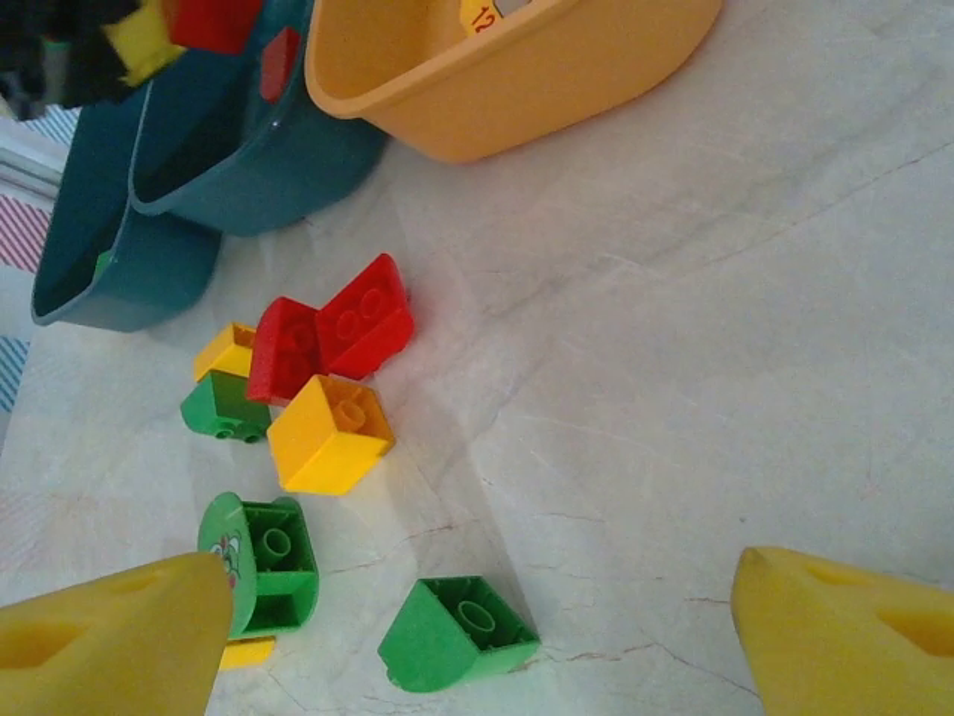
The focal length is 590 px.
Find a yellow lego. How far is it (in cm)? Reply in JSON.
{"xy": [333, 433], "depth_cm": 22.4}
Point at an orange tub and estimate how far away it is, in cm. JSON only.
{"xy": [558, 58], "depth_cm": 18.2}
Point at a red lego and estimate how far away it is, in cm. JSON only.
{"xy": [365, 324], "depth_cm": 24.1}
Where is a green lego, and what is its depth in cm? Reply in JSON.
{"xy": [455, 633], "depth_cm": 16.6}
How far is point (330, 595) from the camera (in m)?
0.248
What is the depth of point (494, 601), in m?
0.192
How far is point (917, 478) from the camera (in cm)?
13.5
